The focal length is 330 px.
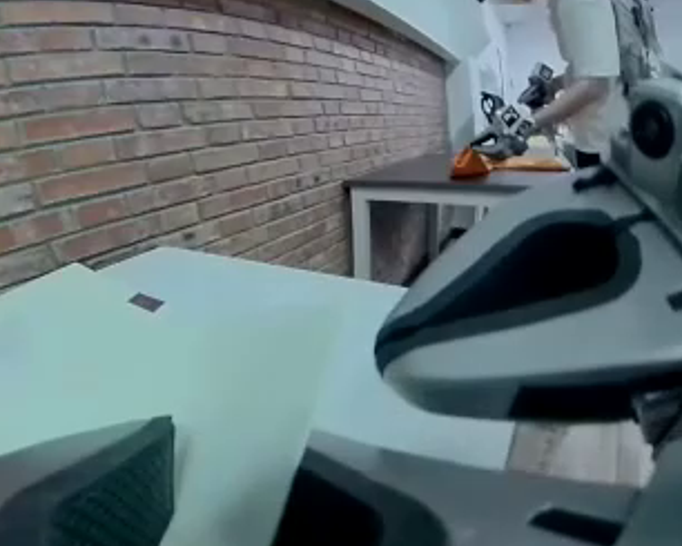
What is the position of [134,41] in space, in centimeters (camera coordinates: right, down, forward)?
(-39.8, -50.9, 53.4)

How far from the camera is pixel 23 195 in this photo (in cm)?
39.8

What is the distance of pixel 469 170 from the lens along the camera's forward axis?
1.262 meters

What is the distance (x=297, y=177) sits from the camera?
109.9 centimetres

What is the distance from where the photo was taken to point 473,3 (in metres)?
2.662

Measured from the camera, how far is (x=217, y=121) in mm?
771

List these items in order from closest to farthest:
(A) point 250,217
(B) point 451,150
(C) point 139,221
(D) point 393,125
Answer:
1. (C) point 139,221
2. (A) point 250,217
3. (D) point 393,125
4. (B) point 451,150

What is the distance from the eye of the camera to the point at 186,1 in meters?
0.624

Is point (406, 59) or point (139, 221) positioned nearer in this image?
point (139, 221)

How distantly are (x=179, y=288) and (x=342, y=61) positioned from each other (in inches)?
48.61

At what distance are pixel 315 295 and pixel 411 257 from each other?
1779 millimetres

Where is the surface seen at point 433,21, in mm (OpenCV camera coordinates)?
(690, -1525, 1925)

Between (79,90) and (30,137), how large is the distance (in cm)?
14.0

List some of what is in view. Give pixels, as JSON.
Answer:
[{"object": "person", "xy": [582, 54]}, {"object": "thin green cover", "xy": [206, 422]}]

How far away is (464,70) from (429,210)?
131.9cm

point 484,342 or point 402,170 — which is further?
point 402,170

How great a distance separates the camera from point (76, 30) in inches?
16.50

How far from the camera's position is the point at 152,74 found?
58.8 centimetres
